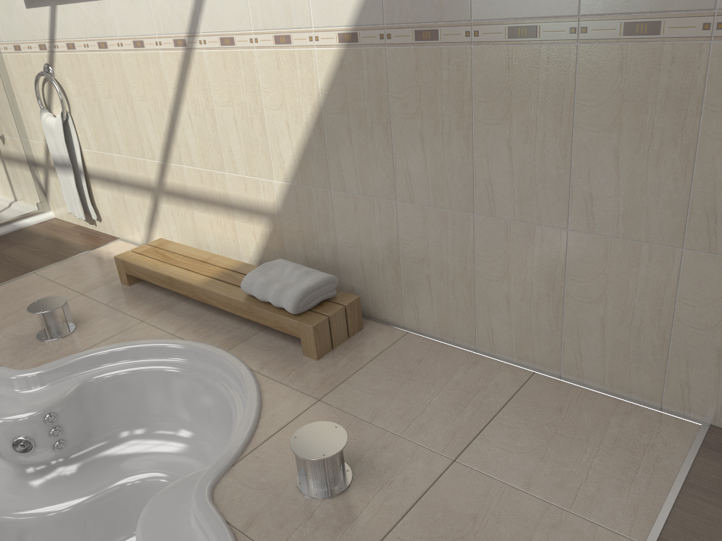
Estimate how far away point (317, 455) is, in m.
1.578
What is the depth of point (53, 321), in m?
2.482
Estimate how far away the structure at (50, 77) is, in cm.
338.2
